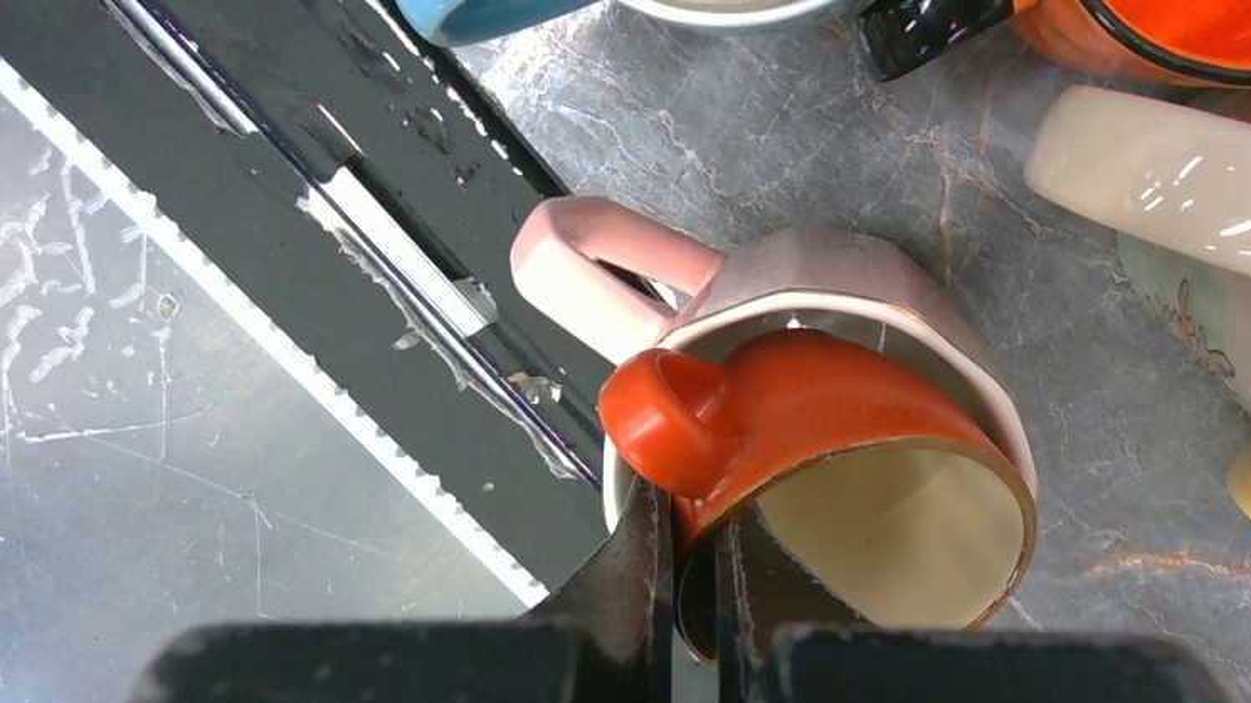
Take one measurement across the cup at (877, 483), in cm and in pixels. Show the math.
True size ≈ 7.8 cm
Opposite edges: (602, 419), (1035, 521)
Size in the image = √((1035 - 602)² + (521 - 419)²) = 445 px
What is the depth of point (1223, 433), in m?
0.24
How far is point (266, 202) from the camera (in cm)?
24.9
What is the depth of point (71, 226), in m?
0.27
